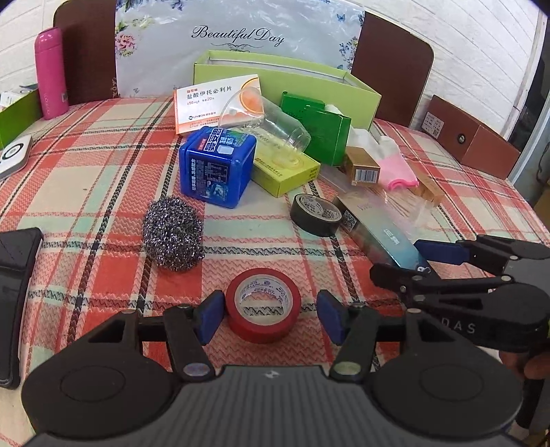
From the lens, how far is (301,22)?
360 millimetres

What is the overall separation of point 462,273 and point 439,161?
0.31 metres

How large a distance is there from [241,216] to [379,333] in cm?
16.0

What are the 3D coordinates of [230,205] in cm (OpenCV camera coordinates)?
(-3.6, -2.4, 22.6)

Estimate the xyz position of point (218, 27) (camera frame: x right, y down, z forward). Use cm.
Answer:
(-9.7, -37.4, 34.8)

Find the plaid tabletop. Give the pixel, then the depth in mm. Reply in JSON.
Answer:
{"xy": [85, 172], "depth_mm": 228}

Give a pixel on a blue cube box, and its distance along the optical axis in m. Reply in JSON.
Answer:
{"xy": [218, 167], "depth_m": 0.198}

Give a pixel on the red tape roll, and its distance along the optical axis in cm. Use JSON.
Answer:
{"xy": [262, 304], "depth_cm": 15.7}

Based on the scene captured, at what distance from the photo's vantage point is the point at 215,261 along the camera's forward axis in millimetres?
185

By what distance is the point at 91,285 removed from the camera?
147 mm

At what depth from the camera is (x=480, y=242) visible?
6.57 inches

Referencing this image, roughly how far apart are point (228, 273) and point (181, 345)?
108 mm

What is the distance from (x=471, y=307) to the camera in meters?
0.10

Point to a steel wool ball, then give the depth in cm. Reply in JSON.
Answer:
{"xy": [171, 234], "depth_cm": 14.7}

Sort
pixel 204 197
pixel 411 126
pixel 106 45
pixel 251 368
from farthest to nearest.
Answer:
pixel 411 126
pixel 106 45
pixel 204 197
pixel 251 368

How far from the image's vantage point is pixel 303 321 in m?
0.16

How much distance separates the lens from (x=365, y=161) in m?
0.26

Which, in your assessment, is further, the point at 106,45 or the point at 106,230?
the point at 106,45

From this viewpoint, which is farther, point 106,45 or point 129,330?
point 106,45

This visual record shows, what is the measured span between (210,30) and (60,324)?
49.0 cm

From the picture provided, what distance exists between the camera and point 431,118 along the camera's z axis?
51.8 centimetres
